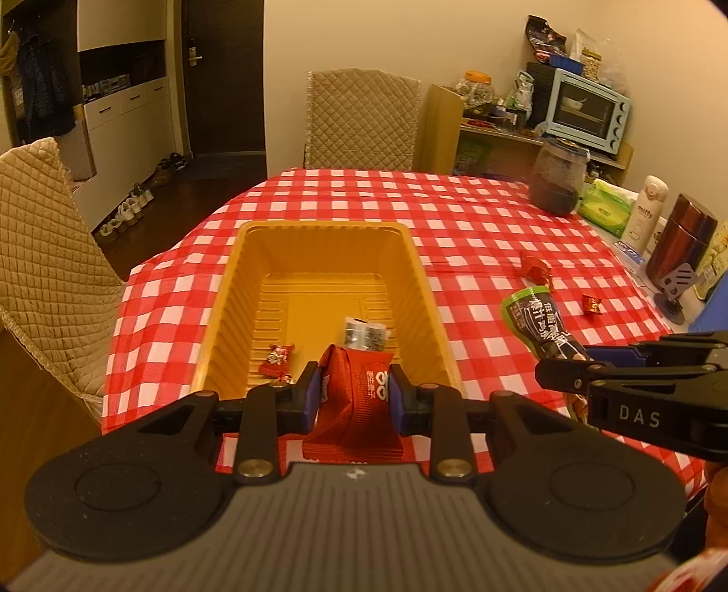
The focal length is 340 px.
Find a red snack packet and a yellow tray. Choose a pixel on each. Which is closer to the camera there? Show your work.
Red snack packet: pixel (274, 366), depth ≈ 31.8 cm
Yellow tray: pixel (291, 284), depth ≈ 42.3 cm
Compare the depths: 31.8 < 42.3
Answer: red snack packet
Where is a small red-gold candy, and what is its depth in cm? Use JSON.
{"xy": [590, 305], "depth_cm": 40.7}
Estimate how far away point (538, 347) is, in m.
0.188
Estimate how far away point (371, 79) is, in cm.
109.3
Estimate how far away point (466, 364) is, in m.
0.345
